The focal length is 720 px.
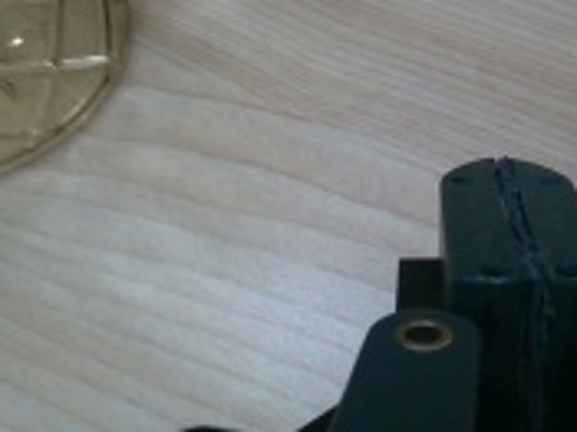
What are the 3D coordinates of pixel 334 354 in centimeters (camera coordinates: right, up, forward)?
(0.9, -2.4, 12.9)

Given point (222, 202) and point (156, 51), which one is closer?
point (222, 202)

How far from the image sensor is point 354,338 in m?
0.129

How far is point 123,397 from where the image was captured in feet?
0.446

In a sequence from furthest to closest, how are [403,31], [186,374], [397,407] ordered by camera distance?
[403,31]
[186,374]
[397,407]

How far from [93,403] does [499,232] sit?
0.084m

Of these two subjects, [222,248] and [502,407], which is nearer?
[502,407]

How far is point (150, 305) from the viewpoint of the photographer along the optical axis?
0.143 m

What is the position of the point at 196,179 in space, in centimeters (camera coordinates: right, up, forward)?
(-1.8, 0.8, 15.4)

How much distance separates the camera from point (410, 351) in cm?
6.9

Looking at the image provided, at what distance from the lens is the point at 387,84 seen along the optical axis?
15.3 cm

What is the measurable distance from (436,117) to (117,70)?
73mm

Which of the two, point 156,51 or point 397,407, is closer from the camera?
point 397,407

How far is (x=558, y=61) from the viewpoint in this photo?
0.472ft

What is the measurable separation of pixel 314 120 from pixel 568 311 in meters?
0.089

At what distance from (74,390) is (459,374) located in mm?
93

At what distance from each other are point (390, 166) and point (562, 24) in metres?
0.051

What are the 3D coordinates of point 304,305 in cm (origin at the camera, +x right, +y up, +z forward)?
(0.4, -1.6, 13.4)

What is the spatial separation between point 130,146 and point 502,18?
0.282ft

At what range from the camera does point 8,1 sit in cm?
14.2

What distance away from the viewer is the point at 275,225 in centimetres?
14.4

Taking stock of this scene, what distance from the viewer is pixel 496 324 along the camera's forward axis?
0.075 meters

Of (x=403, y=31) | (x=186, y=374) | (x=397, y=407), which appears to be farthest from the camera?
(x=403, y=31)
